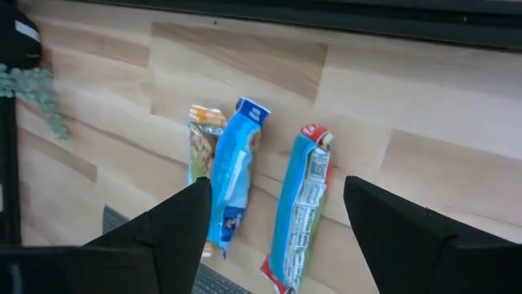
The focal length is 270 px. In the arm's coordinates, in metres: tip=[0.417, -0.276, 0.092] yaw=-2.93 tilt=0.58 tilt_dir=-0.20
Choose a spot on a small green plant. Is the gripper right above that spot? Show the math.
Small green plant: at (26, 84)
Spot straight below the gripper: (333, 161)
Gap right in the picture ≈ -0.374 m
Gap up in the picture ≈ 0.061 m
Picture right, in the arm's axes = (cos(yaw), sin(yaw)) = (cos(-2.93), sin(-2.93)) = (-0.978, -0.210)
Picture up, in the arm's axes = (-sin(yaw), cos(yaw)) = (0.210, -0.978)
Move = gap right * picture right + gap up * picture up = -0.374 * (-0.978, -0.210) + 0.061 * (0.210, -0.978) = (0.379, 0.019) m
Goal = tip + move = (0.417, -0.276) + (0.379, 0.019) = (0.796, -0.257) m
Length of the move = sqrt(0.379^2 + 0.019^2) = 0.379 m
Lined up (within 0.02 m)? 0.379 >= 0.02, so no
